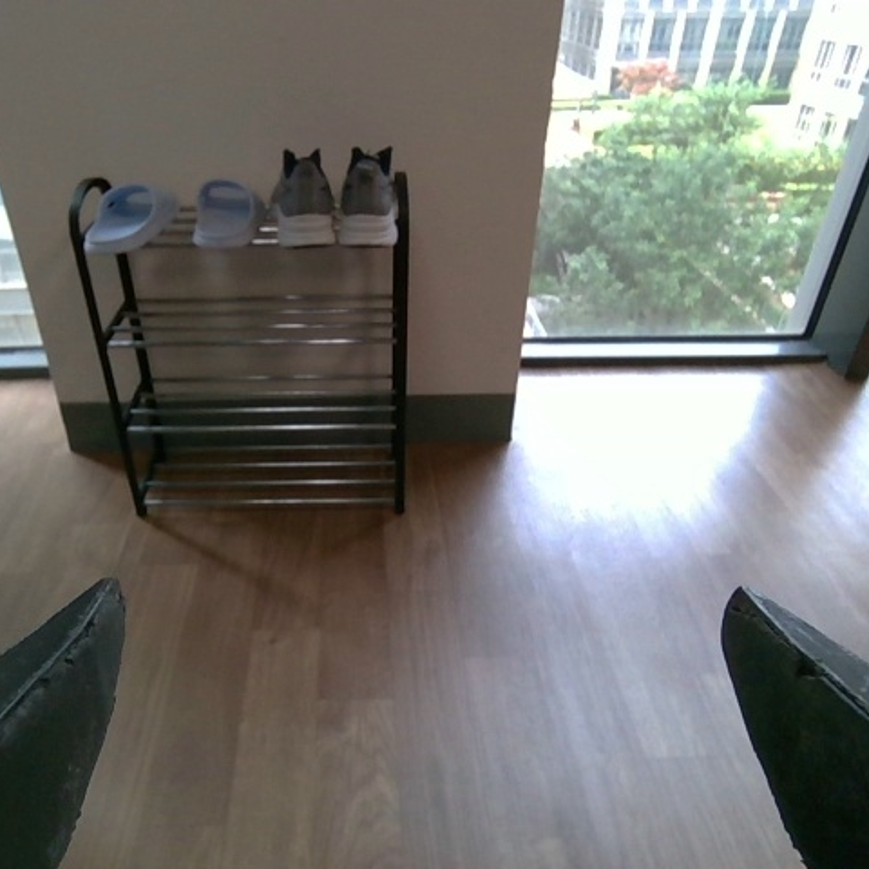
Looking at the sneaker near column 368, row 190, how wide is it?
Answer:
about 7.9 centimetres
